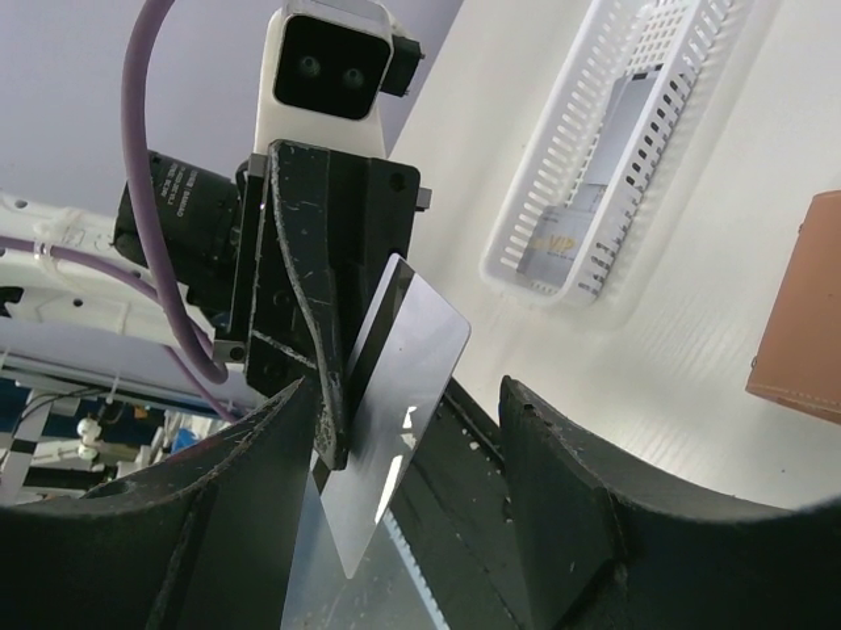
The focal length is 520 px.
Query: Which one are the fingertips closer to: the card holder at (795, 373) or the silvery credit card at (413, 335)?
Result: silvery credit card
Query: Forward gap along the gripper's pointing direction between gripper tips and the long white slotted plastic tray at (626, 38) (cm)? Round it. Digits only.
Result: 36
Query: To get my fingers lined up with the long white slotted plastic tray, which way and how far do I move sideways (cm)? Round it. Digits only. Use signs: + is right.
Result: 17
